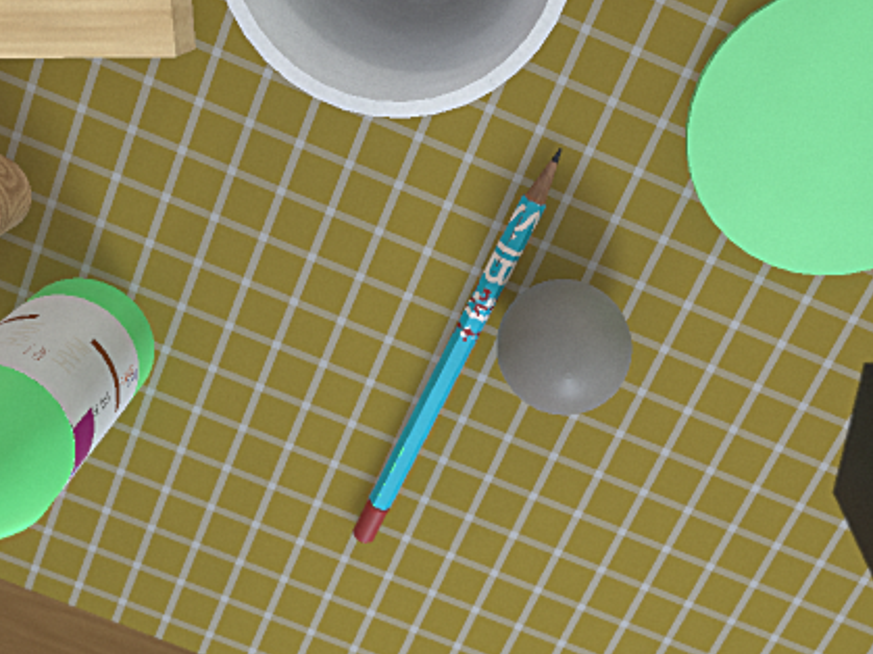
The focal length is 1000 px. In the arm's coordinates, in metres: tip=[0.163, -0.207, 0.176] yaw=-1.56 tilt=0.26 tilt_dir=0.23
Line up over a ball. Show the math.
Ball: at (563, 346)
Going straight down, the gripper lands at: (445, 91)
Offset right in the image ≈ 0.033 m
Offset up in the image ≈ -0.065 m
Image right, in the arm's axes = (cos(yaw), sin(yaw)) = (cos(-1.56), sin(-1.56)) = (0.011, -1.000)
Image up, in the arm's axes = (-sin(yaw), cos(yaw)) = (1.000, 0.011)
Move = offset right × image right + offset up × image up = 0.033 × (0.011, -1.000) + (-0.065) × (1.000, 0.011) = (-0.065, -0.034) m
Goal = tip + move = (0.163, -0.207) + (-0.065, -0.034) = (0.098, -0.241) m
Distance to move = √((-0.065)² + (-0.034)²) = 0.073 m
Already lined up (within 0.02 m)? 0.073 ≥ 0.02, so no
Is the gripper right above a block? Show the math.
Block: at (19, 1)
Going straight down, the gripper lands at: (445, 91)
Offset right in the image ≈ -0.115 m
Offset up in the image ≈ 0.031 m
Image right, in the arm's axes = (cos(yaw), sin(yaw)) = (cos(-1.56), sin(-1.56)) = (0.011, -1.000)
Image up, in the arm's axes = (-sin(yaw), cos(yaw)) = (1.000, 0.011)
Move = offset right × image right + offset up × image up = -0.115 × (0.011, -1.000) + 0.031 × (1.000, 0.011) = (0.030, 0.115) m
Goal = tip + move = (0.163, -0.207) + (0.030, 0.115) = (0.193, -0.092) m
Distance to move = √(0.030² + 0.115²) = 0.119 m
Lined up (within 0.02 m)? 0.119 ≥ 0.02, so no
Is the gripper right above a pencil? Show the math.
Pencil: at (455, 353)
Going straight down, the gripper lands at: (445, 91)
Offset right in the image ≈ 0.001 m
Offset up in the image ≈ -0.080 m
Image right, in the arm's axes = (cos(yaw), sin(yaw)) = (cos(-1.56), sin(-1.56)) = (0.011, -1.000)
Image up, in the arm's axes = (-sin(yaw), cos(yaw)) = (1.000, 0.011)
Move = offset right × image right + offset up × image up = 0.001 × (0.011, -1.000) + (-0.080) × (1.000, 0.011) = (-0.080, -0.002) m
Goal = tip + move = (0.163, -0.207) + (-0.080, -0.002) = (0.083, -0.209) m
Distance to move = √((-0.080)² + (-0.002)²) = 0.080 m
Lined up (within 0.02 m)? 0.080 ≥ 0.02, so no
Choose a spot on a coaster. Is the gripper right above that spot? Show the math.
Coaster: at (838, 128)
Going straight down, the gripper lands at: (445, 91)
Offset right in the image ≈ 0.115 m
Offset up in the image ≈ -0.011 m
Image right, in the arm's axes = (cos(yaw), sin(yaw)) = (cos(-1.56), sin(-1.56)) = (0.011, -1.000)
Image up, in the arm's axes = (-sin(yaw), cos(yaw)) = (1.000, 0.011)
Move = offset right × image right + offset up × image up = 0.115 × (0.011, -1.000) + (-0.011) × (1.000, 0.011) = (-0.010, -0.115) m
Goal = tip + move = (0.163, -0.207) + (-0.010, -0.115) = (0.153, -0.322) m
Distance to move = √((-0.010)² + (-0.115)²) = 0.115 m
Lined up (within 0.02 m)? 0.115 ≥ 0.02, so no
